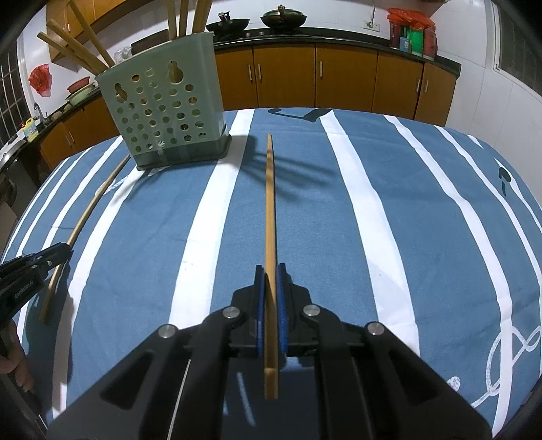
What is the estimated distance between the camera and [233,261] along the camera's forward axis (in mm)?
141

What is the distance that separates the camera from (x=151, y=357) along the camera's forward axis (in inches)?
1.99

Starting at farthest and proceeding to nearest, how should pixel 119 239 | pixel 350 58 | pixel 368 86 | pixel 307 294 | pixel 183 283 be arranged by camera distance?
1. pixel 368 86
2. pixel 350 58
3. pixel 119 239
4. pixel 183 283
5. pixel 307 294

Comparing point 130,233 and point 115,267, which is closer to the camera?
point 115,267

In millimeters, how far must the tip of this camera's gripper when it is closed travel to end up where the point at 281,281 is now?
28

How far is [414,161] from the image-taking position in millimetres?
210

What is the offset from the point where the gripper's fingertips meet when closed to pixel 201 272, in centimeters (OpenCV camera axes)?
(-4.8, 0.0, 0.6)

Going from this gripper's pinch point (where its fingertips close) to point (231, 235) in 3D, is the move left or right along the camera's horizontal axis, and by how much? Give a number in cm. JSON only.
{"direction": "left", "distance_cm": 3.0}

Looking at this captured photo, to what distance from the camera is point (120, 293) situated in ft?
0.41

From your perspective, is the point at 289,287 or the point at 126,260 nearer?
the point at 289,287

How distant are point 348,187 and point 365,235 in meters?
0.06

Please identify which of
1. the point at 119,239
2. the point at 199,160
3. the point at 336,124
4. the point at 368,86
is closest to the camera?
the point at 119,239

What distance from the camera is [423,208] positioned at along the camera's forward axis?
15.9 centimetres

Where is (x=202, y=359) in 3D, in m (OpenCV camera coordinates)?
(-0.021, 0.043, 0.052)

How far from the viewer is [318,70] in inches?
40.37

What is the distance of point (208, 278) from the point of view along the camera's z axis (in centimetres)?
13.2

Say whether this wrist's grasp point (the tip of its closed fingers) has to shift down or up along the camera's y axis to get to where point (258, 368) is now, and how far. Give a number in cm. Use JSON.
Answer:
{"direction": "down", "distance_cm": 4.5}

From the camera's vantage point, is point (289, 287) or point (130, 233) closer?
point (289, 287)

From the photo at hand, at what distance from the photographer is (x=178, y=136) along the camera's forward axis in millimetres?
202

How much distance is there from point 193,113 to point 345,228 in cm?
18.1

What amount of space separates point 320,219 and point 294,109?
238 mm

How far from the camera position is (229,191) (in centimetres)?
18.7

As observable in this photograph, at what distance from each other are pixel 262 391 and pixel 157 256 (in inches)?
4.84

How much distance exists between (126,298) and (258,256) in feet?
0.36

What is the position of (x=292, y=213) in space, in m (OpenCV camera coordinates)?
(0.018, -0.005, 0.165)

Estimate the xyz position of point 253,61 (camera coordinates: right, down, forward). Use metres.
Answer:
(-0.099, -0.972, 0.995)

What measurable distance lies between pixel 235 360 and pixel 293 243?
0.288ft
